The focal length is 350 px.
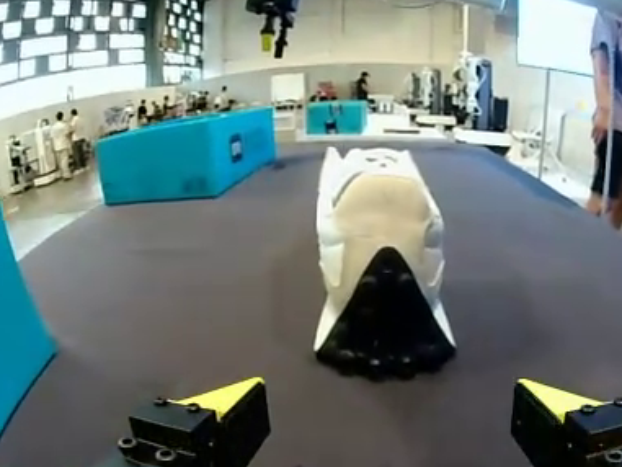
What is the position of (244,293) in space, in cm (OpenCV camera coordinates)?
(-6.2, 5.3, 30.8)

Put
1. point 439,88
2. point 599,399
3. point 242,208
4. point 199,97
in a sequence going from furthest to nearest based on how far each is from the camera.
1. point 199,97
2. point 439,88
3. point 242,208
4. point 599,399

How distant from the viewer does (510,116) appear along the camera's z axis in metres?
4.007

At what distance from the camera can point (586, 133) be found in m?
2.660

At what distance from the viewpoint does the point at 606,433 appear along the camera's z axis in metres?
0.046

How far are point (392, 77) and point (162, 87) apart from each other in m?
4.485

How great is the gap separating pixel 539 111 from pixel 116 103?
279.99 inches

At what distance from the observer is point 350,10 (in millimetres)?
5469

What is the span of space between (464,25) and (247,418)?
6.115m

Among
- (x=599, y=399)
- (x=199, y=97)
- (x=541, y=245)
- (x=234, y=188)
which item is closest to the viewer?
(x=599, y=399)

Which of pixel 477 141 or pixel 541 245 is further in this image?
pixel 477 141

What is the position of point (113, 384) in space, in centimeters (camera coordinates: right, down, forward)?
(-15.2, 10.3, 20.6)

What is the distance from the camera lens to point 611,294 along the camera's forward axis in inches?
9.10

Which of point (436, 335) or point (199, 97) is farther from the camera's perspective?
point (199, 97)

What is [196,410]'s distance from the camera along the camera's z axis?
0.251ft

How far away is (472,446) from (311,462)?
3.35 inches

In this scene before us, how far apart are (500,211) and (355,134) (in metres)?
1.320

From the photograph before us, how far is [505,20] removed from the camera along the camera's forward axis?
13.599ft

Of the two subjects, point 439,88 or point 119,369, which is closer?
point 119,369

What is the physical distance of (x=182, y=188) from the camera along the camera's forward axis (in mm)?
614

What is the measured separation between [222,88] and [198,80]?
2.187 ft

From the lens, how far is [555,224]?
1.304 feet

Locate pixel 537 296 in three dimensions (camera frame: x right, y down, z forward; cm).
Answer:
(19.7, 5.5, 25.2)
